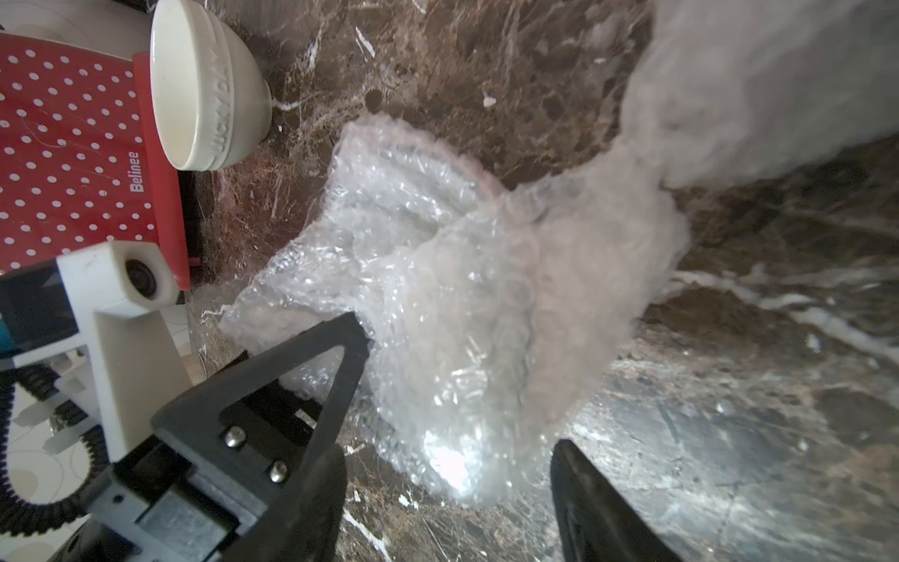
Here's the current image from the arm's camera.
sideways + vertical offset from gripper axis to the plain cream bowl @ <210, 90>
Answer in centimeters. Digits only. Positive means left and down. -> (+16.4, -10.0)
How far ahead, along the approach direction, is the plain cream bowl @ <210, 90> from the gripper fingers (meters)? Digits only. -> 0.182
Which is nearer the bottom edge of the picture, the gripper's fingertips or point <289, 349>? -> the gripper's fingertips
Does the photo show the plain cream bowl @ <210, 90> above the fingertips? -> yes
